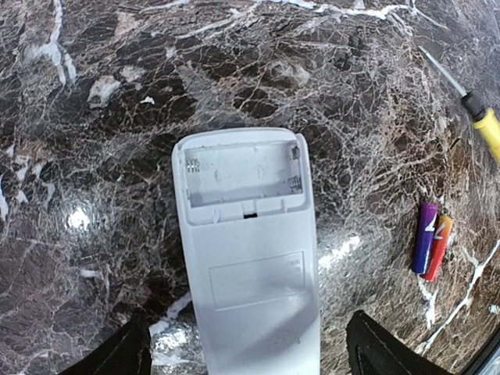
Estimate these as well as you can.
From the wrist camera, does the purple battery at (427, 210) show up left or right of the gripper? -> right
How far in front of the end effector tip, along its axis, is the red battery at (445, 224)? Give it in centimetres. No need to be exact. Spell it out. -> five centimetres
Relative to the gripper, how far over to the left or right is the red battery at (445, 224)? Give it in centimetres. No need to be exact. Spell it out. -> right: twelve centimetres
In the direction the gripper is pointing, how far off is the purple battery at (427, 210)? Give it in centimetres. No need to be exact. Spell it out. -> five centimetres
Which one, up or down in the camera frame, makes the tool point straight at the purple battery at (427, 210)? -> up
